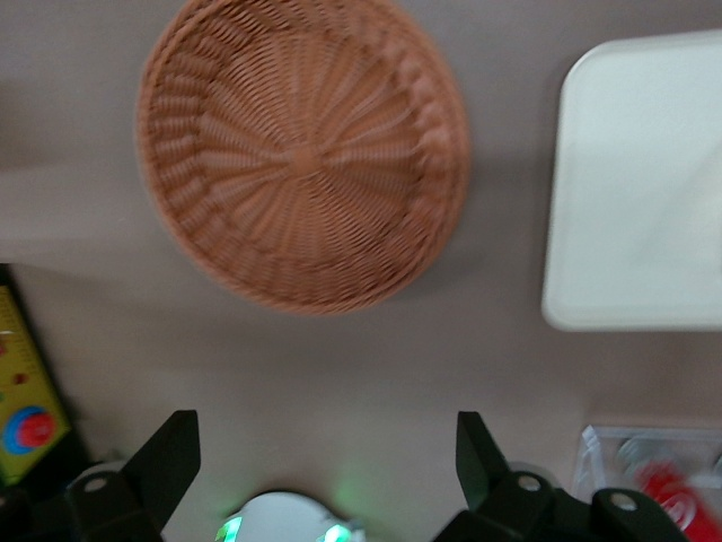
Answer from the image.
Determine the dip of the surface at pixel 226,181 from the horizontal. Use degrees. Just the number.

2

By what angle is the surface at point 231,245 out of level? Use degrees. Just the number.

55

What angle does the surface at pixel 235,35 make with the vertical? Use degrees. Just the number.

31

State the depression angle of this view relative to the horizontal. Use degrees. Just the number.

64

